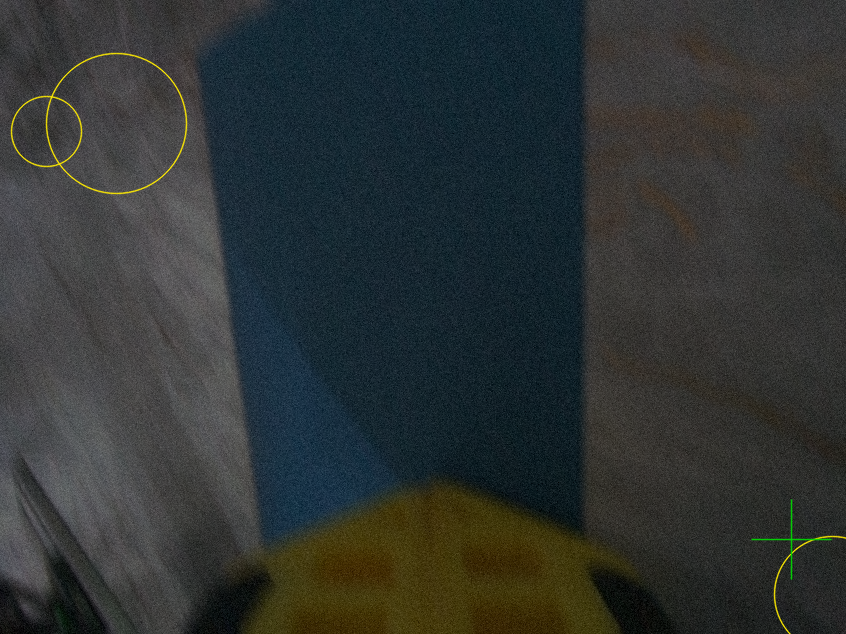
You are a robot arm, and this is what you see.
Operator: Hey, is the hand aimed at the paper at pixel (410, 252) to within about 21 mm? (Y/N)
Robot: N.
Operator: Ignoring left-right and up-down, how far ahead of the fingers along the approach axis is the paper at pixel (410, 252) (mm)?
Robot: Still 16 mm.
